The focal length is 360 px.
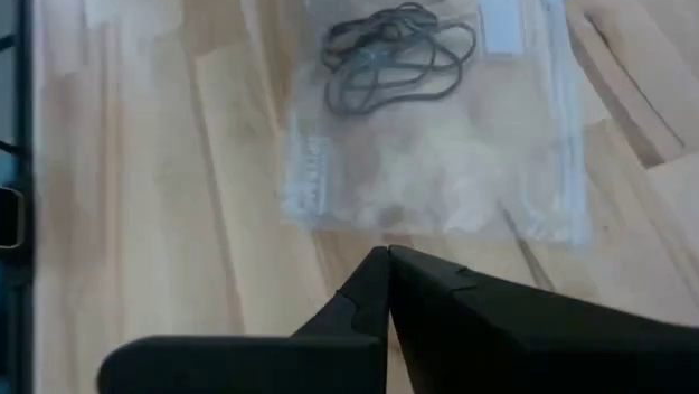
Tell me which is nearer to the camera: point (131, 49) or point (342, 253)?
point (342, 253)

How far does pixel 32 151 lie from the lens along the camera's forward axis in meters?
0.271

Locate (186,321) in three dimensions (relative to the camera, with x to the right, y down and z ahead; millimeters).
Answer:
(-93, 71, 206)

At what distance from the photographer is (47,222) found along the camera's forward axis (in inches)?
9.82

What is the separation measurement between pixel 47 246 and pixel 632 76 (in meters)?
0.370

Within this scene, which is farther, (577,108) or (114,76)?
(114,76)

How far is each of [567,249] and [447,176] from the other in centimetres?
6.8

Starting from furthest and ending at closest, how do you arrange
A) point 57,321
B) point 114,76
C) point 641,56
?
point 114,76, point 57,321, point 641,56

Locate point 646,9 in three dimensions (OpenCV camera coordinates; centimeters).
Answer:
(16.4, -10.3, 19.6)

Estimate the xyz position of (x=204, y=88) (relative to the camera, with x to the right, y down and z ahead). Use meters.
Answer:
(-0.101, -0.075, 0.251)

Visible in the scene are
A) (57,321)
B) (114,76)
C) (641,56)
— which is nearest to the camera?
(641,56)

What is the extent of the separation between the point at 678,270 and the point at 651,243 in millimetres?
15

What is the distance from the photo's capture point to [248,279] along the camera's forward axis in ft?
0.674

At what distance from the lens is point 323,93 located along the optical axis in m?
0.228

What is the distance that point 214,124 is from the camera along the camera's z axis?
24.0cm

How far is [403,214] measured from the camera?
0.196 m

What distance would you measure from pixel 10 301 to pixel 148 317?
106 mm

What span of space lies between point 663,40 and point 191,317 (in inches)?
11.78

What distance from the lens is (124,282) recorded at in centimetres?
22.2

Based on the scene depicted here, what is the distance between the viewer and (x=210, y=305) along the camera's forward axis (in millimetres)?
206

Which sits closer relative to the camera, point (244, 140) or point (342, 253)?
point (342, 253)

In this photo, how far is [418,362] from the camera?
0.082 metres

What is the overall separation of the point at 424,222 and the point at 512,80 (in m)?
0.096
